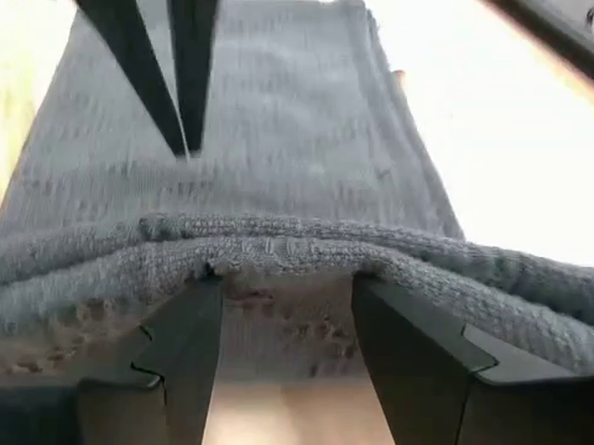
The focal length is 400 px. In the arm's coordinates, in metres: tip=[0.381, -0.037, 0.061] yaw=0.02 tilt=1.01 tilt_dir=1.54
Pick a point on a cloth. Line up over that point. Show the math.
Cloth: pixel (267, 267)
Spot straight below the gripper: (294, 292)
Offset right in the picture ~ -0.007 m
Offset up in the picture ~ 0.005 m
Picture right, in the arm's axes = (cos(yaw), sin(yaw)) = (cos(0.02), sin(0.02)) = (1.000, 0.020)
Picture up, in the arm's axes = (-sin(yaw), cos(yaw)) = (-0.020, 1.000)
Move = offset right * picture right + offset up * picture up = -0.007 * (1.000, 0.020) + 0.005 * (-0.020, 1.000) = (-0.007, 0.005) m
Target = tip + move = (0.381, -0.037) + (-0.007, 0.005) = (0.374, -0.032) m
Length of the move = sqrt((-0.007)**2 + 0.005**2) = 0.009 m
Lined up to begin with (within 0.02 m)? 0.009 < 0.02, so yes
